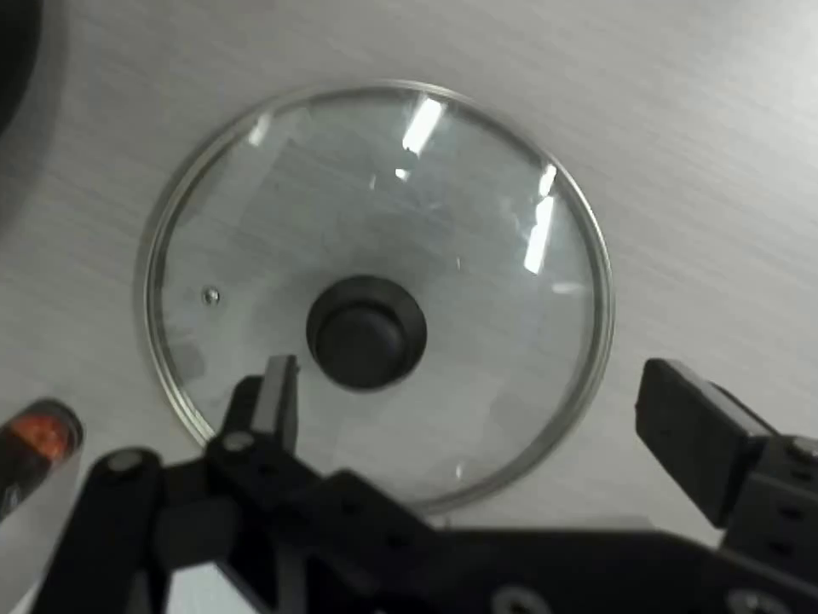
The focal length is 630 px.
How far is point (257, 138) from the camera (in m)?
0.323
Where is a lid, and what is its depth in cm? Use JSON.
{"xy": [378, 244], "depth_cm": 33.1}
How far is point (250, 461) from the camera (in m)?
0.110
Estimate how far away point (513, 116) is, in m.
0.306
